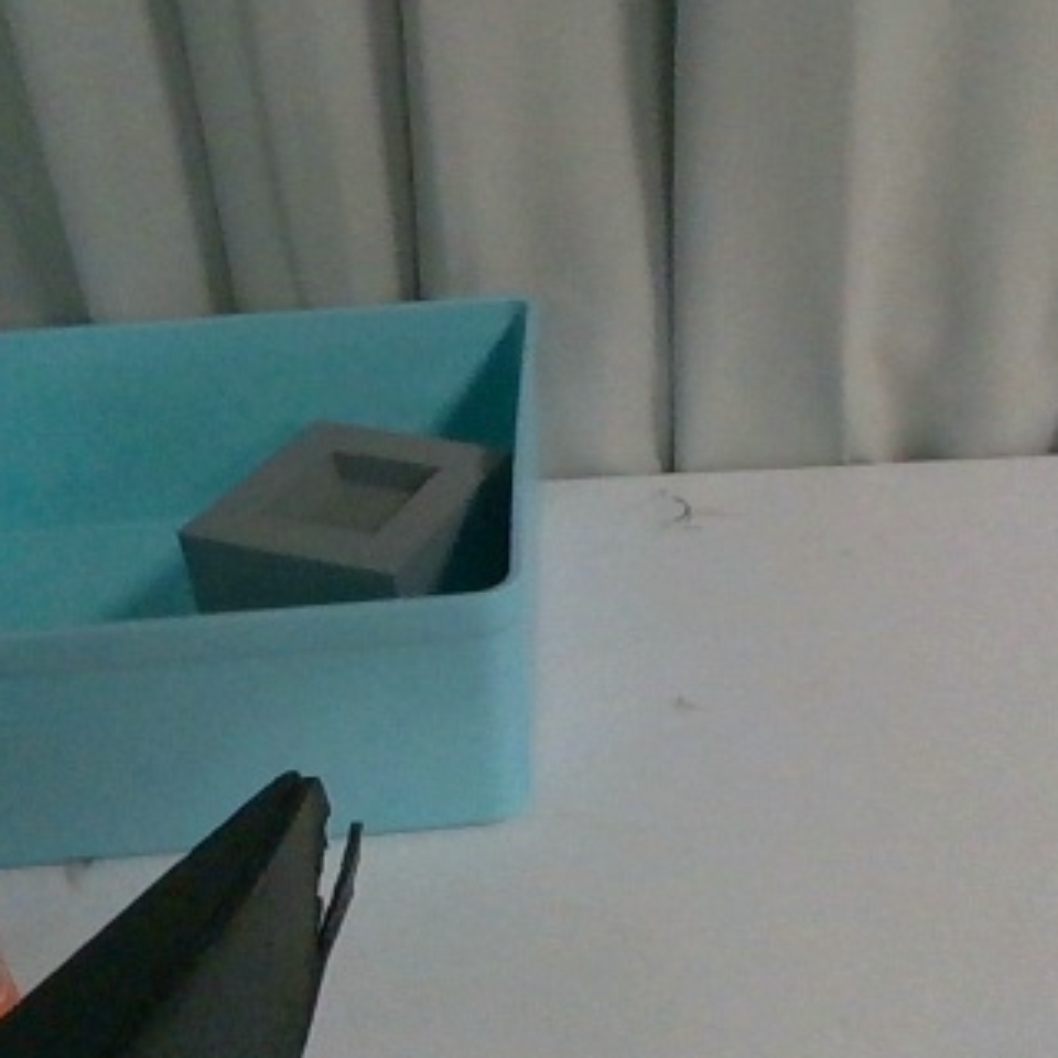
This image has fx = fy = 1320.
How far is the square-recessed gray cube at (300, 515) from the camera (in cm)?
46.9
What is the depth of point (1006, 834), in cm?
45.3
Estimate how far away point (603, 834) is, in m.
0.457
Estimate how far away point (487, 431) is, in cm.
62.5
